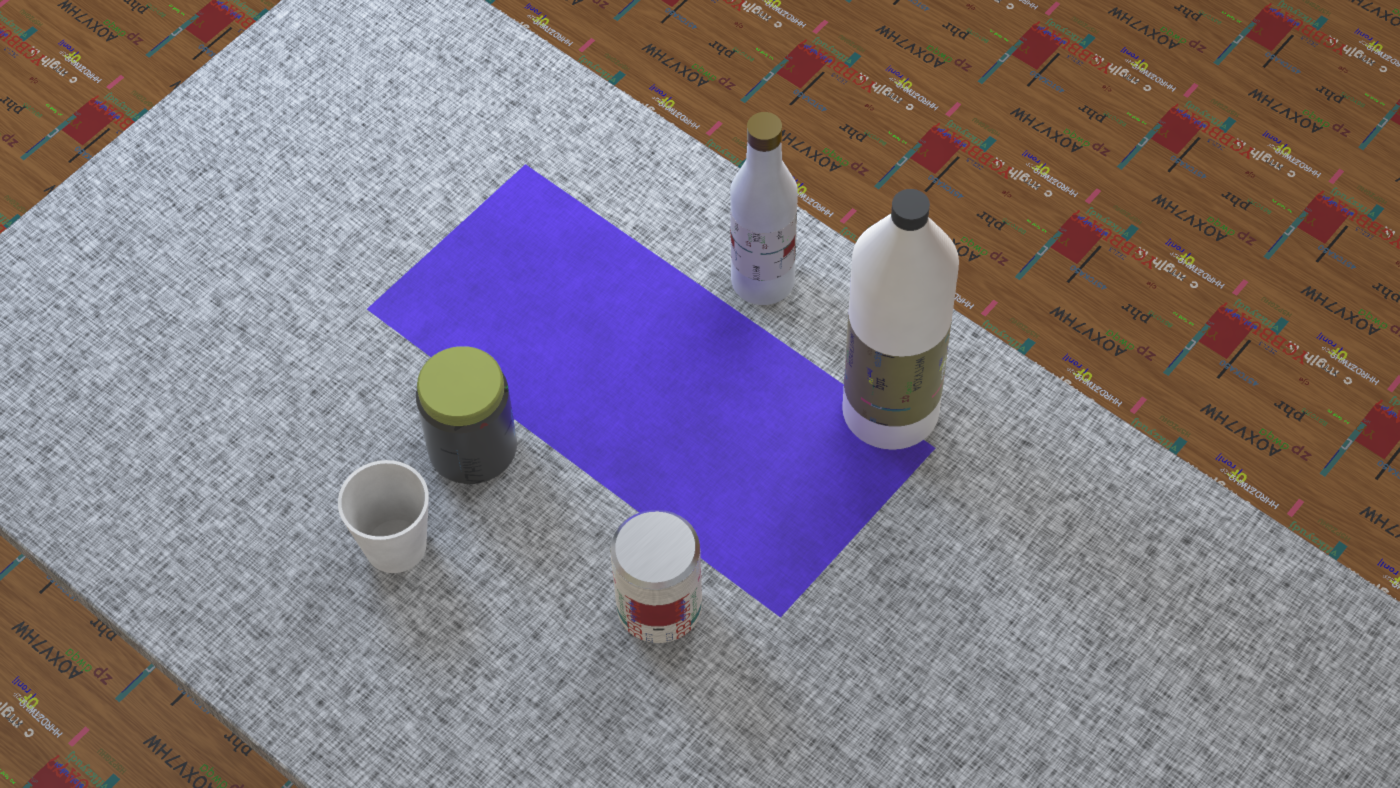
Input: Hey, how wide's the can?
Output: about 0.2 feet
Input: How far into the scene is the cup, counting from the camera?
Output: about 6.8 feet
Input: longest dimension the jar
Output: about 0.4 feet
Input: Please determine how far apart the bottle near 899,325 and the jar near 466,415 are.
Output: about 1.2 feet
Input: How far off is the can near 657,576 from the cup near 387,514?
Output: about 0.9 feet
